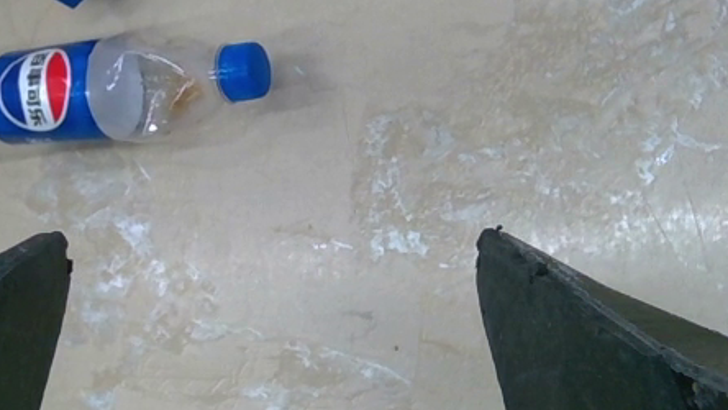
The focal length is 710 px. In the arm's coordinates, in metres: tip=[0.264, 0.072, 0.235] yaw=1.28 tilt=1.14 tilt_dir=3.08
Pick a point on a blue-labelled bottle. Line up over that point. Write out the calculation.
Blue-labelled bottle: at (91, 91)
Spot straight below the gripper: (467, 328)
Offset right in the image ~ -0.178 m
Offset up in the image ~ 0.124 m
Image right, in the arm's axes = (cos(yaw), sin(yaw)) = (cos(1.28), sin(1.28)) = (0.287, 0.958)
Image up, in the arm's axes = (-sin(yaw), cos(yaw)) = (-0.958, 0.287)
Move = offset right * image right + offset up * image up = -0.178 * (0.287, 0.958) + 0.124 * (-0.958, 0.287) = (-0.170, -0.135) m
Goal = tip + move = (0.264, 0.072) + (-0.170, -0.135) = (0.094, -0.063) m
Distance to move = sqrt((-0.170)**2 + (-0.135)**2) = 0.217 m
Lined up before moving (within 0.02 m)? 0.217 >= 0.02, so no
